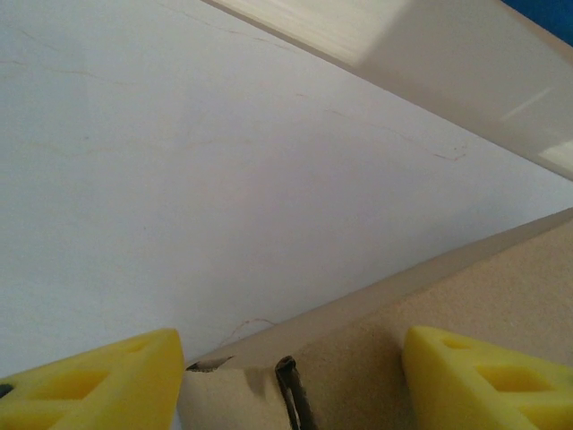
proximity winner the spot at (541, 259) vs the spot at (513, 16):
the spot at (541, 259)
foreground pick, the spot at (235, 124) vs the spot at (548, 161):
the spot at (235, 124)
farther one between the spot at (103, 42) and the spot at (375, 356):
the spot at (103, 42)
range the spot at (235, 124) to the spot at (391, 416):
10.2 inches
